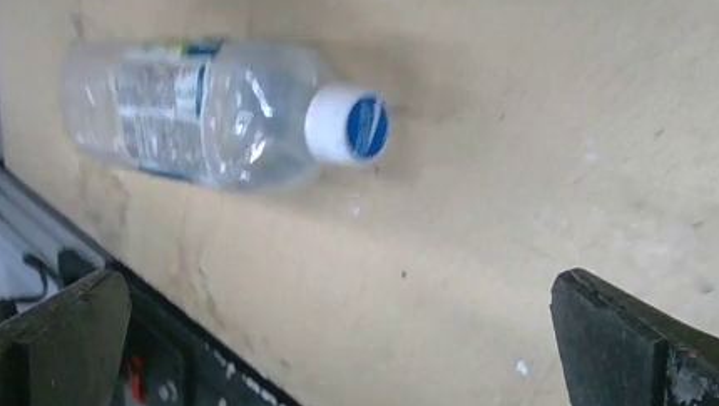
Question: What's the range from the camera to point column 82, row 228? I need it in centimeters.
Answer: 58.3 cm

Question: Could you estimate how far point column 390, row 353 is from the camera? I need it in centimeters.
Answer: 34.4 cm

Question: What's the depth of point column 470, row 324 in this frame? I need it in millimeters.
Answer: 304 mm

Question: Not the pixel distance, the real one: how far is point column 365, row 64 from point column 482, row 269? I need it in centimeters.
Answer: 10.3 cm

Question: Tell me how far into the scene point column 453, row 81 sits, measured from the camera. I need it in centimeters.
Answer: 28.5 cm

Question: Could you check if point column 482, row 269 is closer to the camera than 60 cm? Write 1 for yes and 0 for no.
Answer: 1

